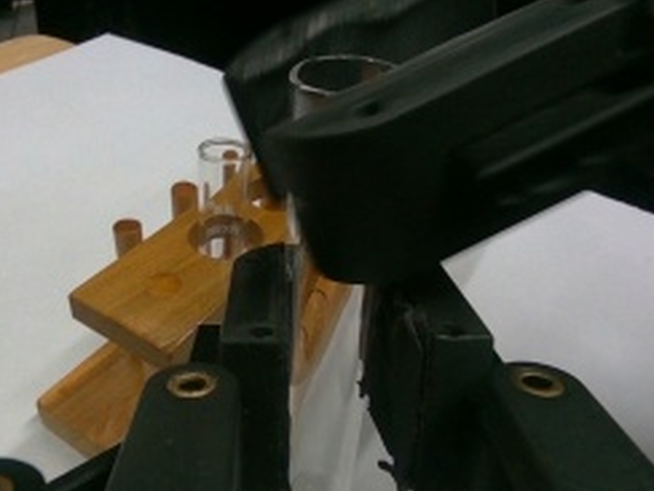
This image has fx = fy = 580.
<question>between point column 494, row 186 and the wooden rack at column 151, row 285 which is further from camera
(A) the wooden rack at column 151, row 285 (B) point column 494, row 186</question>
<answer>A</answer>
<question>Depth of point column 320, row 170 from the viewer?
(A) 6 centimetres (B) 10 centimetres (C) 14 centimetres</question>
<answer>A</answer>
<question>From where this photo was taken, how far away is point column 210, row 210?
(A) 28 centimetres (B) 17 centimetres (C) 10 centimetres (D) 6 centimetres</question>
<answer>B</answer>
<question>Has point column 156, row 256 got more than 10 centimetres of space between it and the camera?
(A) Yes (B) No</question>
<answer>A</answer>
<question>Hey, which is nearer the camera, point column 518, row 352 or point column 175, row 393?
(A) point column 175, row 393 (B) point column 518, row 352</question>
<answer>A</answer>
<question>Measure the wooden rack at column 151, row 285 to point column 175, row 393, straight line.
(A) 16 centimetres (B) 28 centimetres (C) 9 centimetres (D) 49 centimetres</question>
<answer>C</answer>
